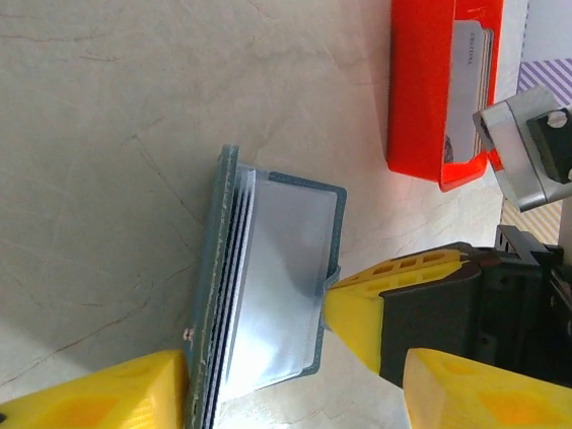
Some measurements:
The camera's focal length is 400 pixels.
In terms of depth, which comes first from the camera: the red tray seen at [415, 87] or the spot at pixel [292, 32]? The spot at pixel [292, 32]
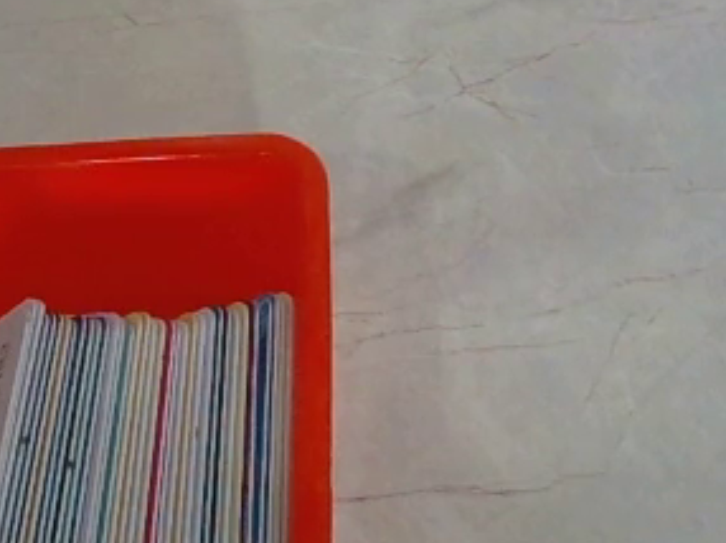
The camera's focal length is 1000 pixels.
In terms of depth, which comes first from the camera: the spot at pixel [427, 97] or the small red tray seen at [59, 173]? The small red tray seen at [59, 173]
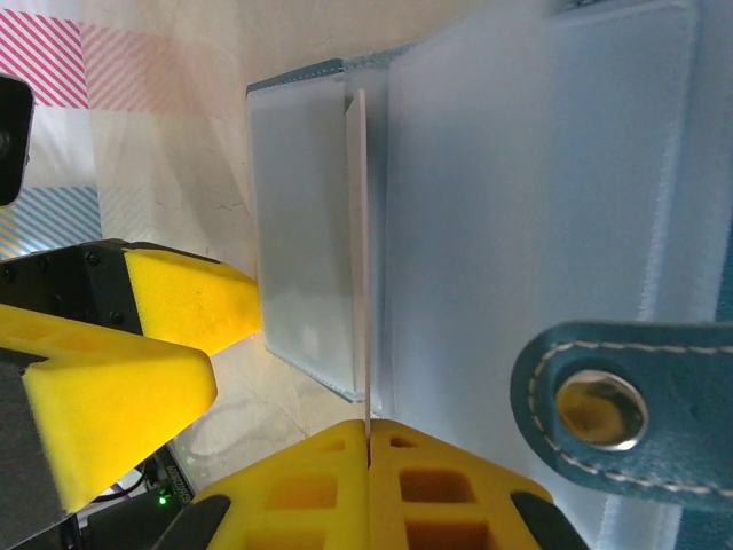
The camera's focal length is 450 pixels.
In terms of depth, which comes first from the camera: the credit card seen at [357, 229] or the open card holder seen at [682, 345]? The open card holder
